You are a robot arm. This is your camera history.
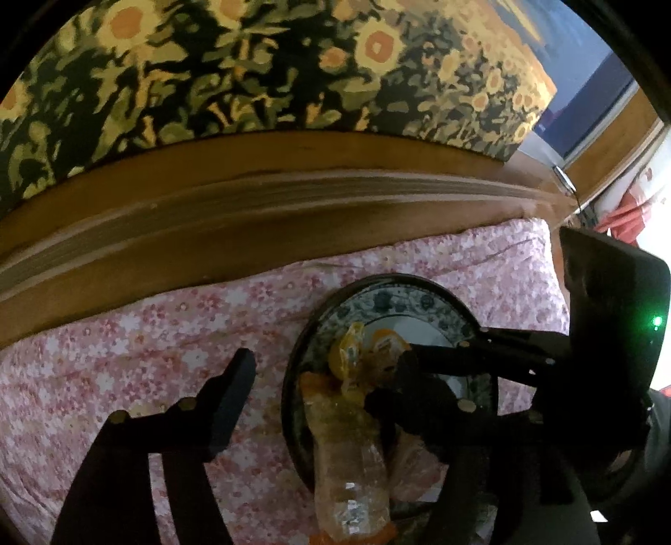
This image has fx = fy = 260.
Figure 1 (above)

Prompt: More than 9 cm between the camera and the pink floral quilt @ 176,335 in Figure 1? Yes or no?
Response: yes

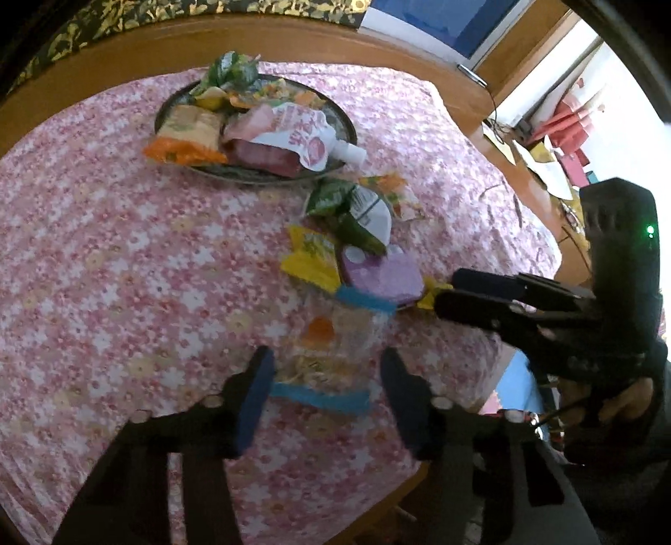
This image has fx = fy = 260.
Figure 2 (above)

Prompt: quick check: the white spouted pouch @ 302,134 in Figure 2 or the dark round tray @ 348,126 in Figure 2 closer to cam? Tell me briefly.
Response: The white spouted pouch is closest.

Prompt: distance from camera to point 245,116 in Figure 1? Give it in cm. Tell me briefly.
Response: 9.5 cm, roughly.

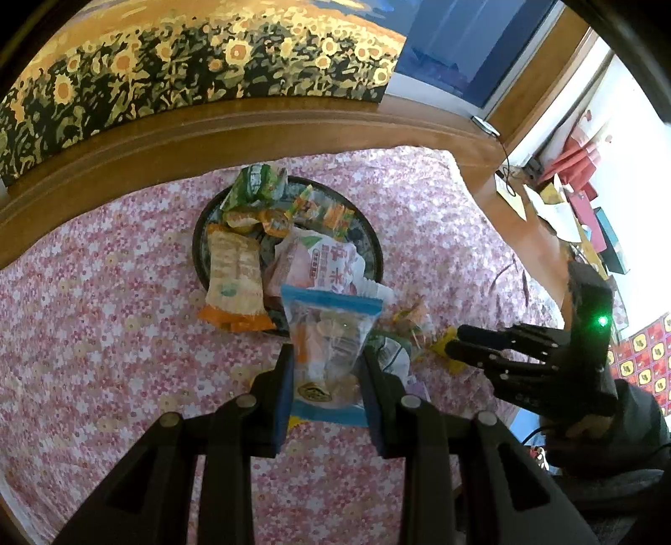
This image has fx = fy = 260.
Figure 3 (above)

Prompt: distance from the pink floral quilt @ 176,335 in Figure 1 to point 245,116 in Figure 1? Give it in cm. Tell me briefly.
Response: I'd say 11.6 cm.

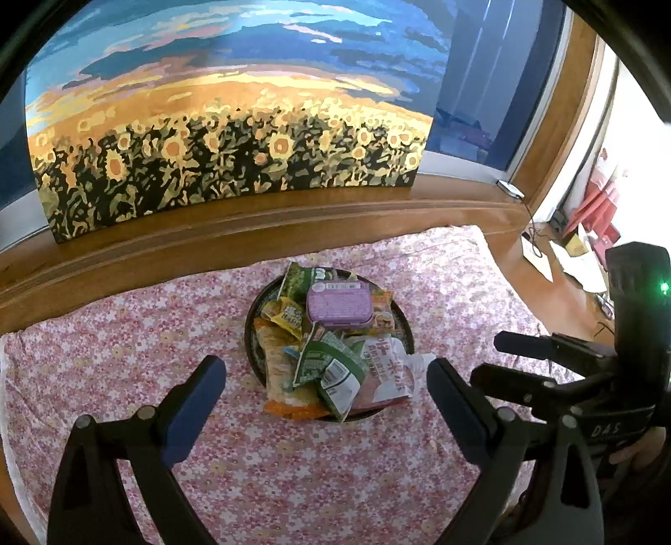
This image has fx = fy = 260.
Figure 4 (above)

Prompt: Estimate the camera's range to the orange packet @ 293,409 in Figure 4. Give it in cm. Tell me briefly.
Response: Somewhere near 17.6 cm.

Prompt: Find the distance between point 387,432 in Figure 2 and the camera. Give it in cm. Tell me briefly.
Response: It's 11.1 cm away.

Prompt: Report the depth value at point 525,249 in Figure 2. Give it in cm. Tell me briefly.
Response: Close to 26.5 cm.

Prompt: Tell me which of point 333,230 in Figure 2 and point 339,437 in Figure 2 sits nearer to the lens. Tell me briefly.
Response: Looks like point 339,437 in Figure 2.

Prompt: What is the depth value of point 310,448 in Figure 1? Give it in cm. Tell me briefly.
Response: Close to 12.0 cm.

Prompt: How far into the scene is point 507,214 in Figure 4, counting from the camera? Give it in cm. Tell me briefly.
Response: Roughly 52.0 cm from the viewpoint.

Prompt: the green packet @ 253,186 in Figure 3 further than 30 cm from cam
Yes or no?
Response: no

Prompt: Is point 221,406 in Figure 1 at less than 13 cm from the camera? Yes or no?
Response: yes

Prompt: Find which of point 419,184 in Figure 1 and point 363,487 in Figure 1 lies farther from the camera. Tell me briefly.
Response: I think point 419,184 in Figure 1.

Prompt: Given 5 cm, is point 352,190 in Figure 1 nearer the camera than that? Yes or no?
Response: no

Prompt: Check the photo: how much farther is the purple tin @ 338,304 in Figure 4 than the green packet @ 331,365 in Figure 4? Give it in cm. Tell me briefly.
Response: About 5.1 cm further away.

